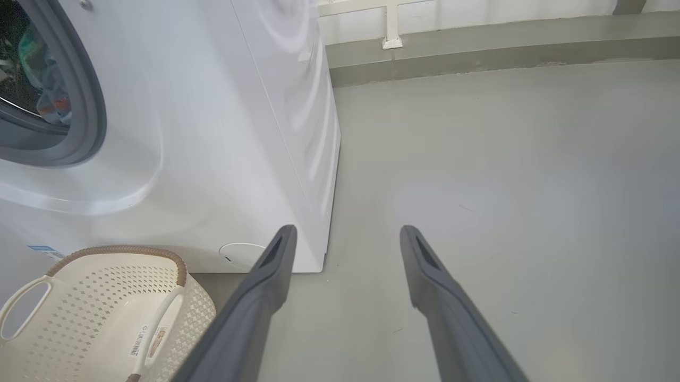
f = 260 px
1. Any basket in view? (yes/no)
Yes
2. Depth to pixel (230, 263), please. Report lengths in metres.
0.444
3. How far apart are pixel (421, 68) and pixel (277, 25) in real space, point to point? Report lengths in metres.
0.674
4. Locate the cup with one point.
Cup not found
5. Point to the low wall ledge, then give the depth in metres.
(478, 48), 0.808 meters
